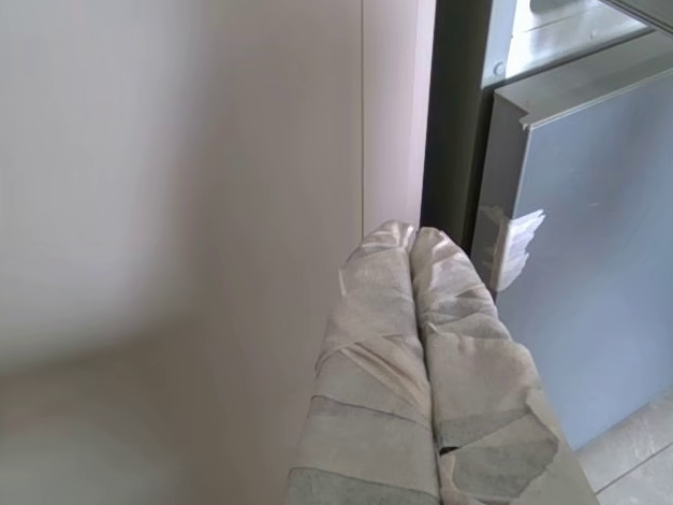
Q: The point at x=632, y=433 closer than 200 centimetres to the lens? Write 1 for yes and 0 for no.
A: 1
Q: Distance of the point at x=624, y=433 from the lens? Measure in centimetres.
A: around 125.7 centimetres
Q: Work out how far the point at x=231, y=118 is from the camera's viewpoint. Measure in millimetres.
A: around 507 millimetres
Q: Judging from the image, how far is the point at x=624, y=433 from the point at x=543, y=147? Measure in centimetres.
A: around 86.3 centimetres
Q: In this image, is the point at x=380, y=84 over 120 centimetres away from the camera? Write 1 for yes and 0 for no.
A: 0
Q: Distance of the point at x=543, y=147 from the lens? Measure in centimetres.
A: around 58.7 centimetres
